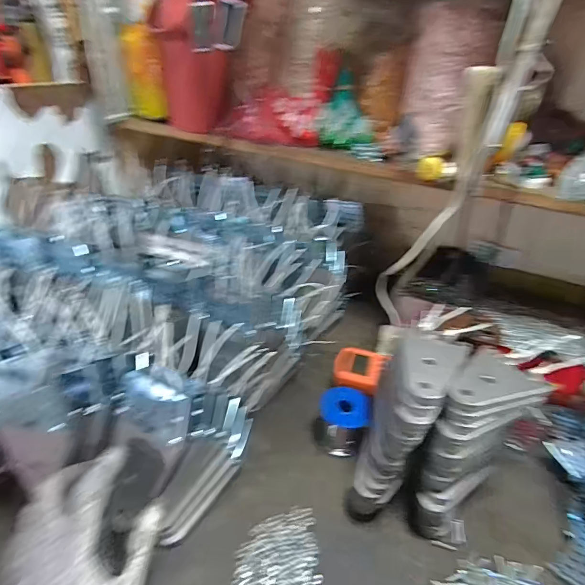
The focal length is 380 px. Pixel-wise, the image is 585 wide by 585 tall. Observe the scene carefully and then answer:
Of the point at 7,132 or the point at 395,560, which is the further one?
the point at 7,132

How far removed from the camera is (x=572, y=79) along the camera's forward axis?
590 millimetres

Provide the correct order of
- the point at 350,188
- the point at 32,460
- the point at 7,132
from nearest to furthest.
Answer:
1. the point at 32,460
2. the point at 7,132
3. the point at 350,188

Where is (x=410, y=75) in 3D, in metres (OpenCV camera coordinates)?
(0.172, -0.316, 0.550)

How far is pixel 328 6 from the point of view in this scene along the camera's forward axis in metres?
0.533

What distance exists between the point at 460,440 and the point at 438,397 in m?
0.055

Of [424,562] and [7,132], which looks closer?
[424,562]

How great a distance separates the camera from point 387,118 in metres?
0.580

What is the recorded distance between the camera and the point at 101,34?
1.788 feet

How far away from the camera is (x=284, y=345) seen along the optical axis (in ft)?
1.738

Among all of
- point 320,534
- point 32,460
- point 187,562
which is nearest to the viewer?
point 32,460

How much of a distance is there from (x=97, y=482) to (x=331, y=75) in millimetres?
576

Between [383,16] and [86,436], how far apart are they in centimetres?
62.4

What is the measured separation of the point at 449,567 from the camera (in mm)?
385

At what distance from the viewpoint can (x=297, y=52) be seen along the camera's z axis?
57.4cm

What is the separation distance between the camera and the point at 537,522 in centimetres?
43.3

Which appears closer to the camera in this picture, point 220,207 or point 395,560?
point 395,560

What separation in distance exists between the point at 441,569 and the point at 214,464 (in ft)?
0.837

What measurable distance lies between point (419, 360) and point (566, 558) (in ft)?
0.908

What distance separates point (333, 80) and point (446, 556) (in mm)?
620

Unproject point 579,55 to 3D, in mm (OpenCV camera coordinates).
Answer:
(434, -360, 571)

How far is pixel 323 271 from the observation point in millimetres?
586

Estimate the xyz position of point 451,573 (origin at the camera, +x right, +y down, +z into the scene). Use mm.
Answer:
(161, 284, 380)
